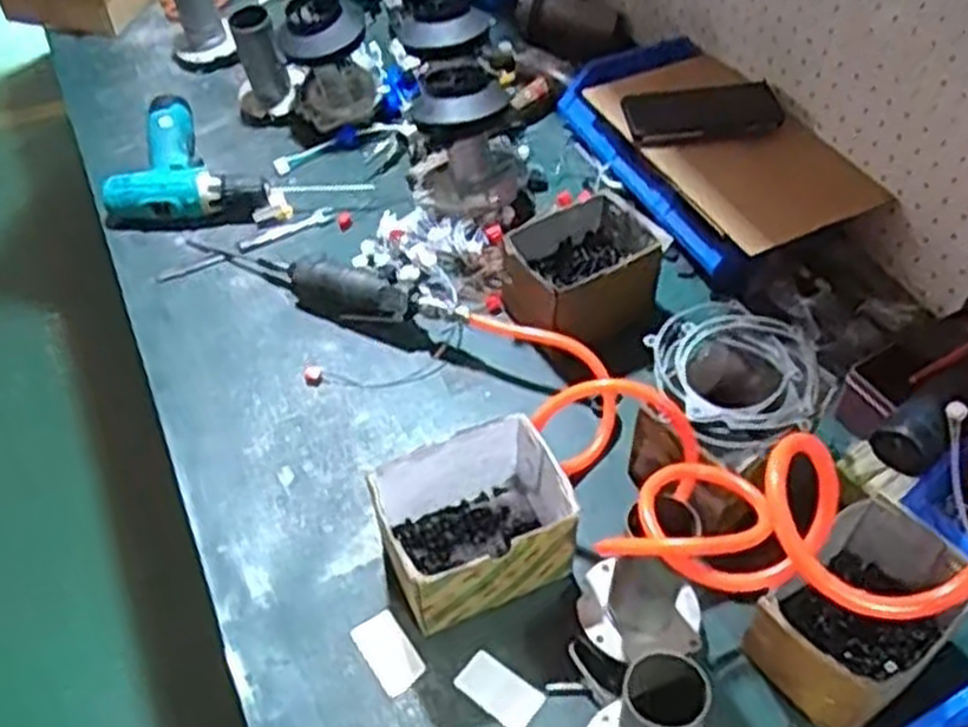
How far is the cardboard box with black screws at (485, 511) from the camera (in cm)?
76.7
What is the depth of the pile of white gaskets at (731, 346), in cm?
79.3
